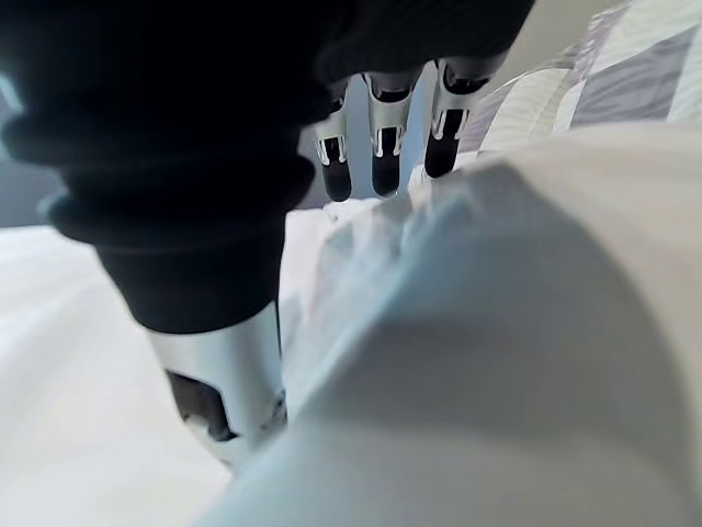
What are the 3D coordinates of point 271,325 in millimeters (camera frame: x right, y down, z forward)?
(-15, 11, 81)

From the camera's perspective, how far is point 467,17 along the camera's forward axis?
6.6cm

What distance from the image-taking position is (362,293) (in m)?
0.163

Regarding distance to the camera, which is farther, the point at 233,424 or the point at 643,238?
the point at 643,238

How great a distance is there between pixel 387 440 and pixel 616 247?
127 millimetres

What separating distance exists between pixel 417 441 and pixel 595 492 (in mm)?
44

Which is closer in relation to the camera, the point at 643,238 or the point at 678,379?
the point at 678,379

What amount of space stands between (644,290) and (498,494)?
0.098 meters

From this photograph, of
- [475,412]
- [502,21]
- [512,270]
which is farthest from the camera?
[512,270]

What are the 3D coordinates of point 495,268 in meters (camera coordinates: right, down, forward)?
(0.067, -0.005, 0.144)

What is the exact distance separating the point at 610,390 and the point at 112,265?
134 millimetres

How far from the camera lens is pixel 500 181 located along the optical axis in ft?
0.611

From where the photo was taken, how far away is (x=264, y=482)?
0.100 meters

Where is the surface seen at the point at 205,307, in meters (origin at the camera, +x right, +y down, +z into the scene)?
(-0.025, 0.005, 0.067)

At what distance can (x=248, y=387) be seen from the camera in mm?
84

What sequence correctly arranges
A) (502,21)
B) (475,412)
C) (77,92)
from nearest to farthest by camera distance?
(77,92) → (502,21) → (475,412)

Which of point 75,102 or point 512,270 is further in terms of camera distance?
point 512,270

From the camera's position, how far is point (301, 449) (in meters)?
0.104

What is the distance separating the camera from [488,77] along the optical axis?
0.112 meters

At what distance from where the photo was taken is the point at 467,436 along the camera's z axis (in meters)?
0.099

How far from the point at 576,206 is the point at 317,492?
0.169m

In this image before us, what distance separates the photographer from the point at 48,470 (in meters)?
0.157

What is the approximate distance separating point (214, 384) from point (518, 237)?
143 mm
